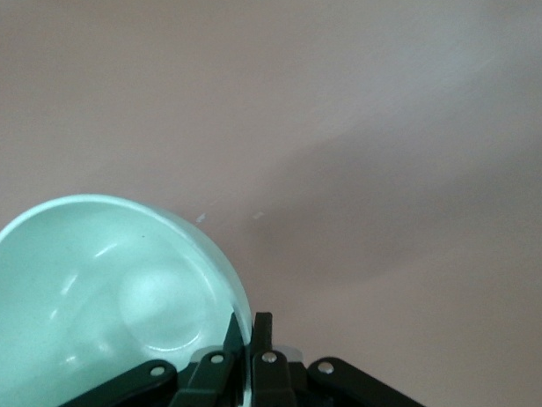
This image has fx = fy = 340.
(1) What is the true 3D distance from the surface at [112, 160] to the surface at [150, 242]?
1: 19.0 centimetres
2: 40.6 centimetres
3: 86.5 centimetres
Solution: 1
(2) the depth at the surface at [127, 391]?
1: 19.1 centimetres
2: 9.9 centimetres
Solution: 2
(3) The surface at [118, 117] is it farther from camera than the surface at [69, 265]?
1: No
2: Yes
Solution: 2
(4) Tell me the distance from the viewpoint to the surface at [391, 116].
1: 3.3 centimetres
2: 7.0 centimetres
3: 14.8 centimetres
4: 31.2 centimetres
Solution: 4
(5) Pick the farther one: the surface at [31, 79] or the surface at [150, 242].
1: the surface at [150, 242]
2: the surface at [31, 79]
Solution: 2
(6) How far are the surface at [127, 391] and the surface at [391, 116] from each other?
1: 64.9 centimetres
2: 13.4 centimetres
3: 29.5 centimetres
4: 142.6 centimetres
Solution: 3
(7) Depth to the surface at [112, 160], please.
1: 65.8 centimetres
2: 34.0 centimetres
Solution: 2
